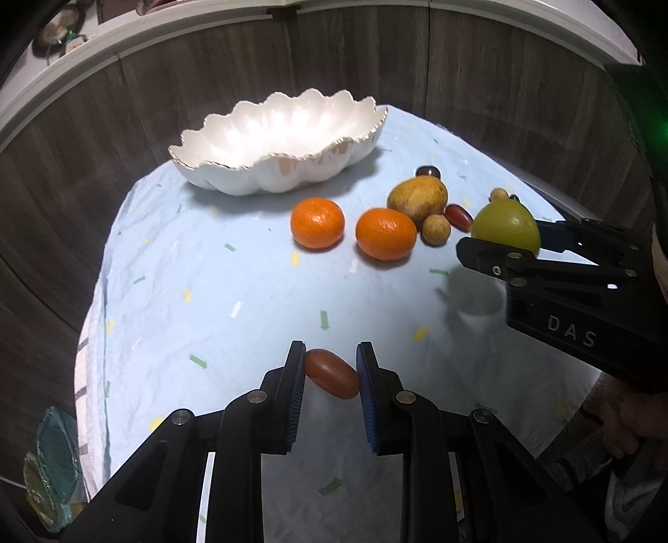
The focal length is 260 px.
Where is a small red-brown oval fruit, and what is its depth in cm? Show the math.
Position in the image: (328, 370)
Endpoints: (321, 388), (341, 358)
Apparent size = sqrt((341 - 321)**2 + (388 - 358)**2) = 36 px
True size ~ 1.6 cm
Depth = focal length * true size / apparent size = 260 * 1.6 / 36 = 11.6 cm
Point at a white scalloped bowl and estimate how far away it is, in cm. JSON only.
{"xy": [282, 144], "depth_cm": 34.5}
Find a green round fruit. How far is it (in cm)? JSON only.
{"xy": [504, 221], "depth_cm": 11.7}
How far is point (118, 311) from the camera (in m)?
0.18
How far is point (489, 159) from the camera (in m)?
0.29
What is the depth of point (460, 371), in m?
0.14
